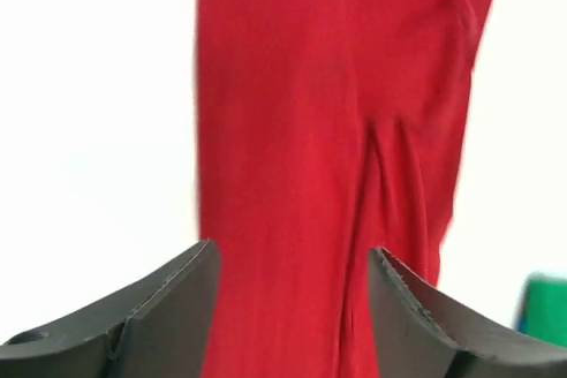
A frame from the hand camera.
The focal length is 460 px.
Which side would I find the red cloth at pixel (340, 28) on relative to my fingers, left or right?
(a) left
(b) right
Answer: (b)
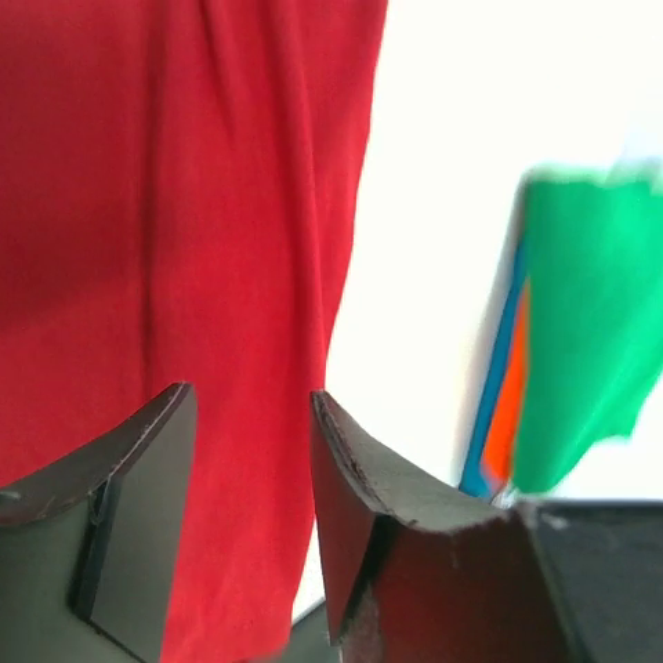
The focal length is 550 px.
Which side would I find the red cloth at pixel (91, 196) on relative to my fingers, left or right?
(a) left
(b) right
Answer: (a)
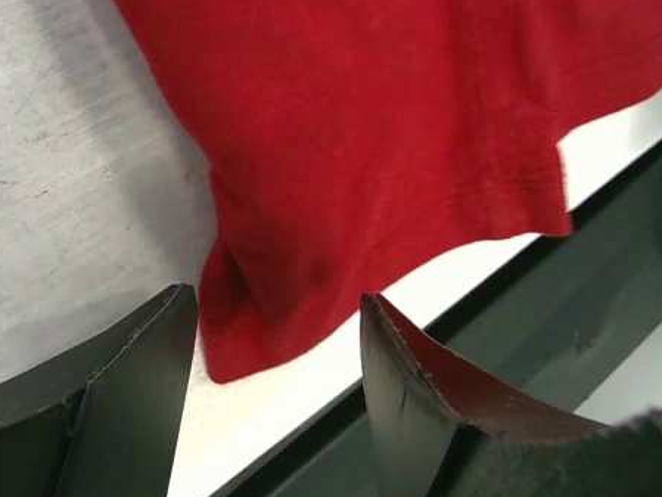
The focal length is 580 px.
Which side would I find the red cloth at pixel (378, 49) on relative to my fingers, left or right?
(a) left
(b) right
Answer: (b)
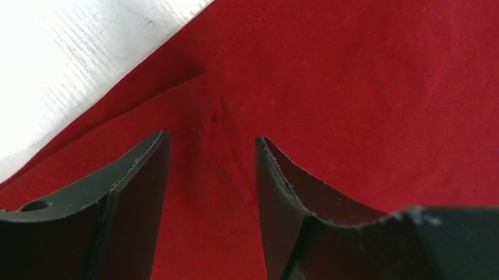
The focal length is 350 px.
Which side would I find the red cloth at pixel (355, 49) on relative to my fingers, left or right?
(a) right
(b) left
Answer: (a)
